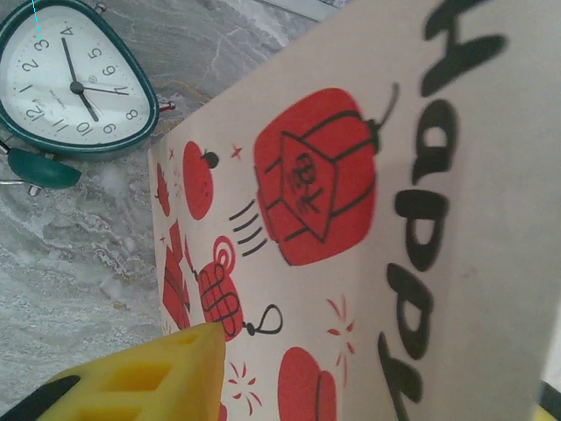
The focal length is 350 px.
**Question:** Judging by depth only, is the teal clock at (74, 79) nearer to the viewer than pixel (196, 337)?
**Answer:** No

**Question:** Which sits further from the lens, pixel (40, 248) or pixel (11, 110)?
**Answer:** Pixel (40, 248)

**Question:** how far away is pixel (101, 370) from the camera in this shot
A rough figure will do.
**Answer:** Around 0.07 meters

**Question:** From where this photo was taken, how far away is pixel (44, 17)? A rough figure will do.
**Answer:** Around 0.18 meters

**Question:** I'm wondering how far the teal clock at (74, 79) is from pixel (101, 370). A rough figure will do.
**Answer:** Around 0.18 meters

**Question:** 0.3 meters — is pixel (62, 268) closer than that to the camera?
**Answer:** Yes

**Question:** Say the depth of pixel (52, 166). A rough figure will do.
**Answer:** Around 0.19 meters

